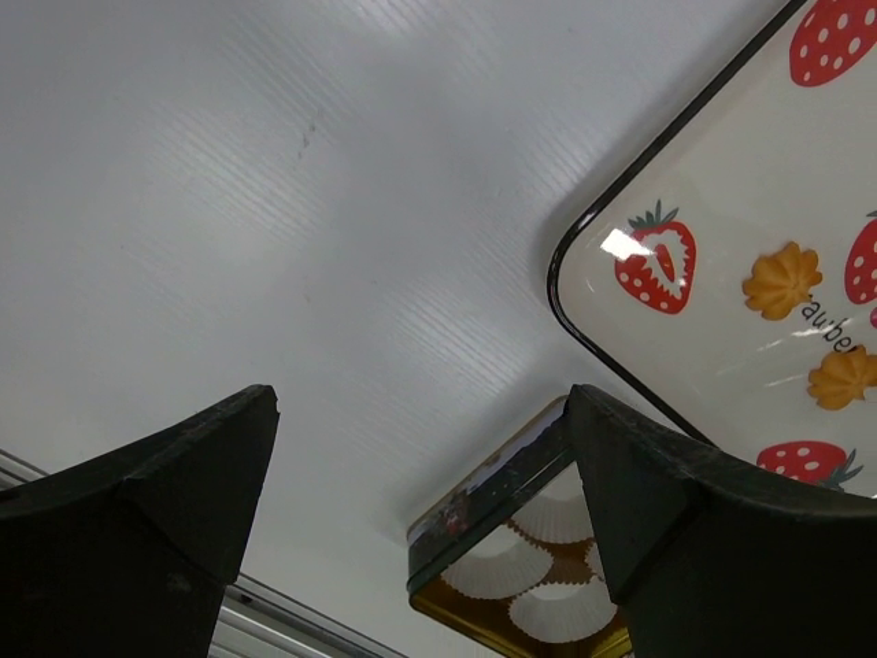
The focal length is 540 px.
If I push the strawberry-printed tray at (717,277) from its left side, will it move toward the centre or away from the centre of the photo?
away from the centre
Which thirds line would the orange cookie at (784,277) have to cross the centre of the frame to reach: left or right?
left
